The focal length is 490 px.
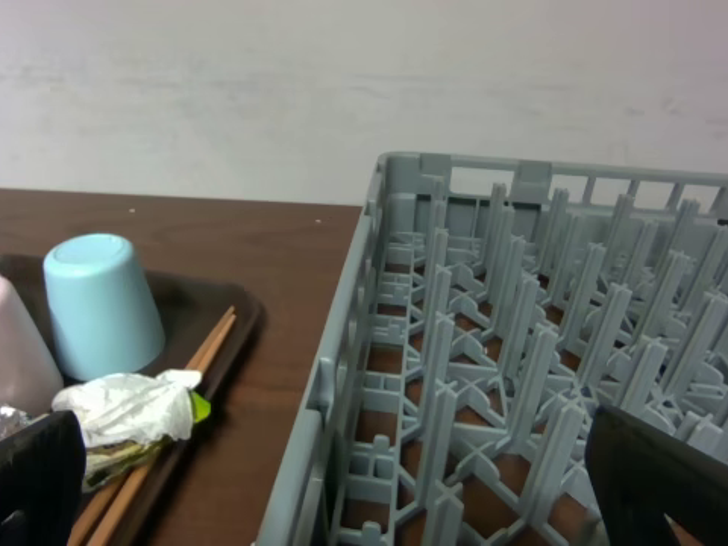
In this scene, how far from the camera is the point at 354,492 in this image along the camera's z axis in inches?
10.24

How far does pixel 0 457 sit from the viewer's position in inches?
2.83

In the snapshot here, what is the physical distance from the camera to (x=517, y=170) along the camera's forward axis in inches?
18.52

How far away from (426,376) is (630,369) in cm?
11.3

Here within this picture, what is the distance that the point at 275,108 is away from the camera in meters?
0.555

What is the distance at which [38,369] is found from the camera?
276mm

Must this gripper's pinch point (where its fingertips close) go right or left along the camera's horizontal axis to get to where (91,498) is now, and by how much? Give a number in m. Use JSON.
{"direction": "left", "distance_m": 0.135}

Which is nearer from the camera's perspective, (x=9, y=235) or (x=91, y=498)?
(x=91, y=498)

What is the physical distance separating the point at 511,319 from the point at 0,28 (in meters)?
0.617

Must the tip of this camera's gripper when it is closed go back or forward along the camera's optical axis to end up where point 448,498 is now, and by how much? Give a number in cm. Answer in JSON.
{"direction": "forward", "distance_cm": 7.7}

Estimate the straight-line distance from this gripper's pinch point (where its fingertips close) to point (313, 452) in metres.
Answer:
0.094

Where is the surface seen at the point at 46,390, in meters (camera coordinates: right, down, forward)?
(-0.192, 0.071, 0.286)

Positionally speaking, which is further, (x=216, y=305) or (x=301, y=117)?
(x=301, y=117)

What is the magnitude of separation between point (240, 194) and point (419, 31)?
0.916 feet

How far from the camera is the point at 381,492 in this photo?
0.856 ft

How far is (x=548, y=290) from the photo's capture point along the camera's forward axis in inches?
17.91

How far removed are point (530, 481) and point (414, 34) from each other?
441 mm

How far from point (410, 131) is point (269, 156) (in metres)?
0.169

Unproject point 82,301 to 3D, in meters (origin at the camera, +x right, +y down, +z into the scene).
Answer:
(-0.179, 0.018, 0.302)

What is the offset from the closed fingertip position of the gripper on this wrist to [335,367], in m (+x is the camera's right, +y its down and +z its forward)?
(-0.007, 0.009, 0.129)

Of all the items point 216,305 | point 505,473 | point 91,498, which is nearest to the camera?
point 91,498

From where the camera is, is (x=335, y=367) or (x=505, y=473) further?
(x=505, y=473)

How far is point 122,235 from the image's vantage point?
0.520 metres

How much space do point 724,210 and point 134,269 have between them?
0.501m

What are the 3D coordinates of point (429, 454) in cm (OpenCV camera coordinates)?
(3.2, 8.8, 24.0)

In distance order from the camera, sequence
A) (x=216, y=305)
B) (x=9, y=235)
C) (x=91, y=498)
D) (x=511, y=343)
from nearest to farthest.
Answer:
(x=91, y=498), (x=511, y=343), (x=216, y=305), (x=9, y=235)

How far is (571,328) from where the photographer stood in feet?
1.277
